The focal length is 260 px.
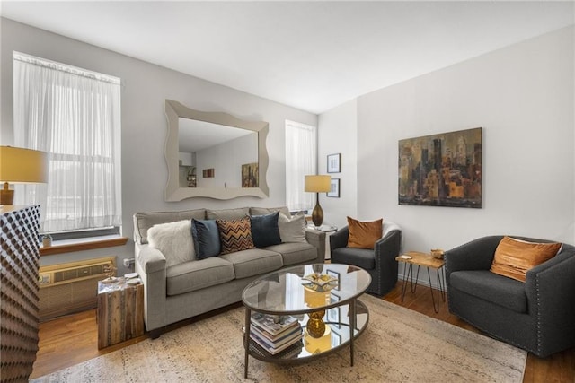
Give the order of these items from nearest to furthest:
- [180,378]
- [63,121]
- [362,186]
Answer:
[180,378]
[63,121]
[362,186]

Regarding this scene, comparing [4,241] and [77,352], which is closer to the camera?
[4,241]

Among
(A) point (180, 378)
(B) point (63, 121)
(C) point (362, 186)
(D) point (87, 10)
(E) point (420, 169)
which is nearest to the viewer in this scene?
(A) point (180, 378)

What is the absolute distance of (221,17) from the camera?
7.21 ft

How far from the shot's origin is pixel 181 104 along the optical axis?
319 cm

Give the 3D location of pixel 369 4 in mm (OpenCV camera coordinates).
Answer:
(643, -1462, 2045)

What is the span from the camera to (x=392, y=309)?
261cm

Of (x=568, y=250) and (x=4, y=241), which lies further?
(x=568, y=250)

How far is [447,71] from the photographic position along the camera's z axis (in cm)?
307

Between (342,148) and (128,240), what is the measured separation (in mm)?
3323

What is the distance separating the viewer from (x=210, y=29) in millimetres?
2354

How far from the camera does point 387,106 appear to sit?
3.66 metres

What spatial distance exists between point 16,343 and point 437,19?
3.49m

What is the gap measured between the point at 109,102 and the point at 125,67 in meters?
0.43

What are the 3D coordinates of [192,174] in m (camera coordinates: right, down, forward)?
(-1.21, -0.22, 3.33)

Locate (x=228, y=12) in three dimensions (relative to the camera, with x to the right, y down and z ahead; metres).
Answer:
(-0.48, -1.47, 2.13)

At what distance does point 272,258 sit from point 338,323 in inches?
38.9

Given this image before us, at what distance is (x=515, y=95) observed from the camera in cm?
260

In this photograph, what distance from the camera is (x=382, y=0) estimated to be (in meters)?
2.00

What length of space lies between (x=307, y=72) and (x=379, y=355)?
9.81 feet

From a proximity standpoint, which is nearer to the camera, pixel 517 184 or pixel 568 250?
pixel 568 250

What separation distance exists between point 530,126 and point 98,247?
4408 millimetres

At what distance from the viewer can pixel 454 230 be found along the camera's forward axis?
3041mm
